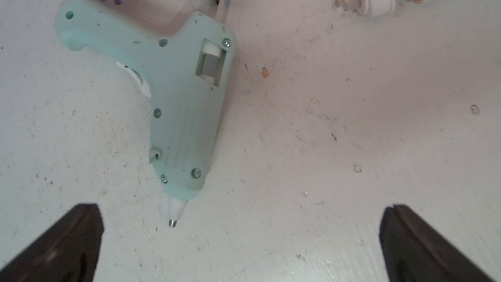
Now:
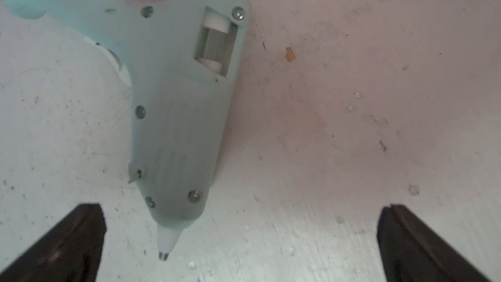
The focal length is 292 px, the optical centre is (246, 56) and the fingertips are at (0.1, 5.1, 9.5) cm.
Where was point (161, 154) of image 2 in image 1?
[171, 143]
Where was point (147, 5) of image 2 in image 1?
[163, 38]
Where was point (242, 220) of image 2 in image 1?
[232, 198]
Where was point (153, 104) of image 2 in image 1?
[167, 107]
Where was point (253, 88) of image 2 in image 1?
[239, 97]
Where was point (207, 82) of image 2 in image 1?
[205, 90]
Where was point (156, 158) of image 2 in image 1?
[168, 146]
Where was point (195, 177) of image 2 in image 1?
[196, 159]
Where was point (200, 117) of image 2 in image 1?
[200, 115]
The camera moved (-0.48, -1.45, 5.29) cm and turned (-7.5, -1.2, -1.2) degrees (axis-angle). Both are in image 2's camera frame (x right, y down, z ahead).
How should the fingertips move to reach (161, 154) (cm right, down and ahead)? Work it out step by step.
In image 1: (171, 143)
Lens distortion: small
Without the rotation = (171, 143) rotated by (7.5, 1.2, 1.2) degrees = (178, 101)
Shift in y = 101 - 154 = -53 px
Pixels from centre = 101 - 56 = 45 px
Depth = (focal length * move down - pixels from centre * move ahead) / shift = (292 * (-1.45) - 45 * 5.29) / (-53) = (-423.4 - 238.05) / (-53) = -661.45 / (-53) = 12.5 cm
Right of the camera ~ -3.6 cm
Down from the camera ~ 3.9 cm
Offset = (right, down, depth) - fingertips = (-3.6, 3.9, 12.5) - (0.1, 5.1, 9.5) = (-3.7, -1.2, 3.0) cm
Would the fingertips close on that exact spot? no
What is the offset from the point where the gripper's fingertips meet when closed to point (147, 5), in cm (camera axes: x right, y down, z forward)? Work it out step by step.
In image 1: (163, 38)
Lens distortion: small
Without the rotation = (163, 38) rotated by (7.5, 1.2, 1.2) degrees = (169, -2)
Shift in x = 169 - 147 = 22 px
Pixels from centre = 169 - 246 = -77 px
Depth = (focal length * move right - pixels from centre * move ahead) / shift = (292 * (-0.48) - (-77) * 5.29) / 22 = (-140.16 - (-407.33)) / 22 = 267.17 / 22 = 12.1 cm
Right of the camera = (x - centre x) * depth / focal length = (147 - 246) * 12.1 / 292 = -4.1 cm
Down from the camera = (y - centre y) * depth / focal length = (5 - 56) * 12.1 / 292 = -2.1 cm
Offset = (right, down, depth) - fingertips = (-4.1, -2.1, 12.1) - (0.1, 5.1, 9.5) = (-4.2, -7.2, 2.6) cm
Would the fingertips close on that exact spot? no
